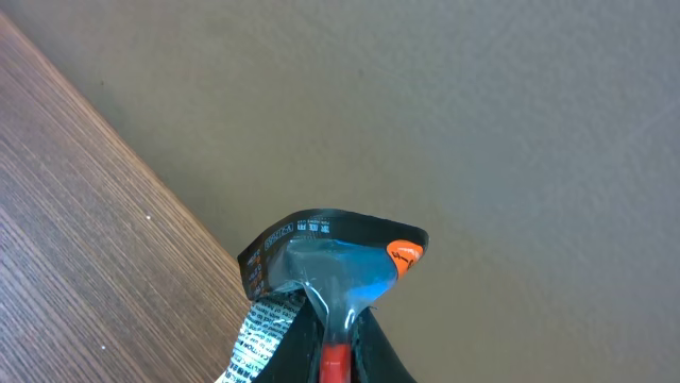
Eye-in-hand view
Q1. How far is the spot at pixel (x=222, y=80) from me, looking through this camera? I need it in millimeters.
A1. approx. 255 mm

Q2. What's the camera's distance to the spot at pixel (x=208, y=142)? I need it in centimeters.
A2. approx. 27.3 cm

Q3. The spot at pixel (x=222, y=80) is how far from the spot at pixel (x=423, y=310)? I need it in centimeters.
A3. approx. 21.7 cm

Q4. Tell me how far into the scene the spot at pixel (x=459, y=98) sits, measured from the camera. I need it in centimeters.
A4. approx. 19.5 cm

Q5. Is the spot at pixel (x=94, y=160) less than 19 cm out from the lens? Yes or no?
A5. no

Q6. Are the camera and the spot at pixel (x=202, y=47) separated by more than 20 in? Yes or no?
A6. no

